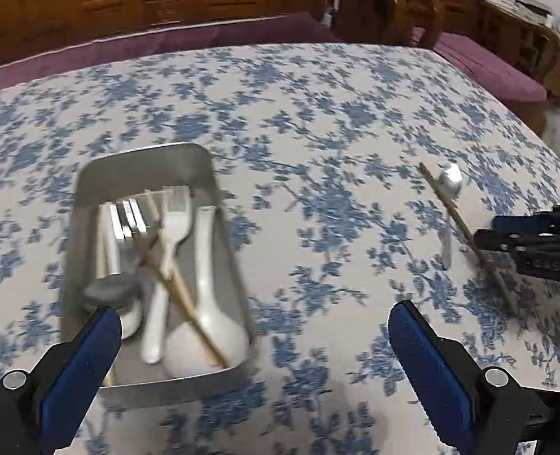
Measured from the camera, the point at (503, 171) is 40.4 cm away.
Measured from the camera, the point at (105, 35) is 98.3 cm away.
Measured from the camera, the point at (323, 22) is 110.3 cm away.
